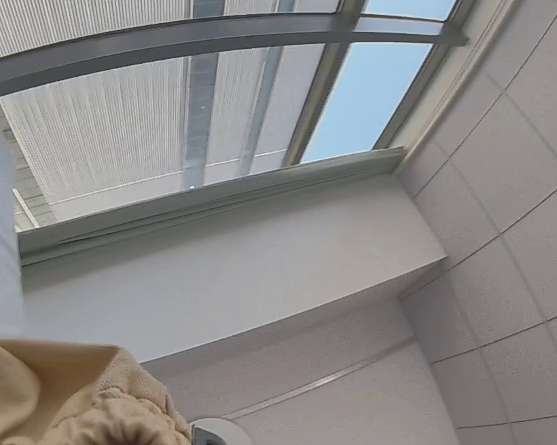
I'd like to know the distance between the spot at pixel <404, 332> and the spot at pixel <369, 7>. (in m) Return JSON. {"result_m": 2.57}
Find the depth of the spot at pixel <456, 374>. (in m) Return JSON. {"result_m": 2.76}
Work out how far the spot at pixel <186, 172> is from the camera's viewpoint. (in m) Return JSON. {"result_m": 2.03}
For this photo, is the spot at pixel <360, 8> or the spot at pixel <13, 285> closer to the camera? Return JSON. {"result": "spot at pixel <13, 285>"}
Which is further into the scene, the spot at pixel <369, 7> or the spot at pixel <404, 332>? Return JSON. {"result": "spot at pixel <404, 332>"}
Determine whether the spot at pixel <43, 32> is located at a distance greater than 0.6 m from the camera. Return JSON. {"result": true}
